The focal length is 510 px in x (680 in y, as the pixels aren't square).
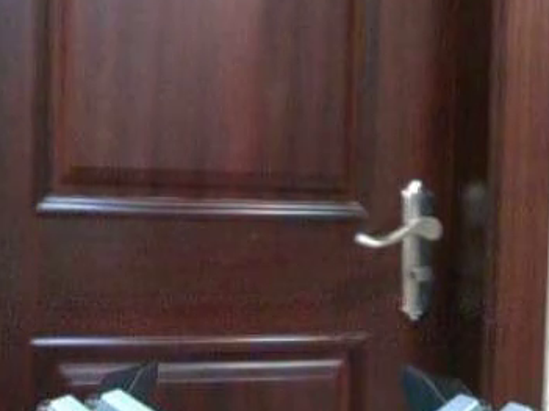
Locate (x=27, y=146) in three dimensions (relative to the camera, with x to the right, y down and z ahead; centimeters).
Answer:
(-31.8, -5.8, 64.7)

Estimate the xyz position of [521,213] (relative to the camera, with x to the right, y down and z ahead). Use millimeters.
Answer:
(306, 7, 641)

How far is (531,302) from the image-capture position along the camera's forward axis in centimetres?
64.4

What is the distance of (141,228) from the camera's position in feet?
2.225

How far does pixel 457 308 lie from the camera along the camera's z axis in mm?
715

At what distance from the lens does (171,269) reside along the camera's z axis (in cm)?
68.7

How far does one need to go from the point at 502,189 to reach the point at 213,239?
373 mm

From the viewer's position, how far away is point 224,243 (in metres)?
0.699

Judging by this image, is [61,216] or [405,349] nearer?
[61,216]

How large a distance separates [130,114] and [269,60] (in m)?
0.196

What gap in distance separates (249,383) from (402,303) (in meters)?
0.236

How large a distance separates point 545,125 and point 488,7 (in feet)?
0.445

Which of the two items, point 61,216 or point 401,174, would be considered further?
point 401,174

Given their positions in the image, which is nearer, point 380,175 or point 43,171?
point 43,171

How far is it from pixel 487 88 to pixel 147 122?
17.53 inches

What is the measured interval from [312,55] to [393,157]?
159 millimetres

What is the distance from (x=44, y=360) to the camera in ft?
2.165

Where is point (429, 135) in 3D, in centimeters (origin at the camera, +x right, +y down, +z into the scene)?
(22.4, -7.6, 74.5)

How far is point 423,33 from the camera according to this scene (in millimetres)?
739

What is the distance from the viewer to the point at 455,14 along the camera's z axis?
0.732 metres

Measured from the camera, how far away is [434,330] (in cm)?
75.0
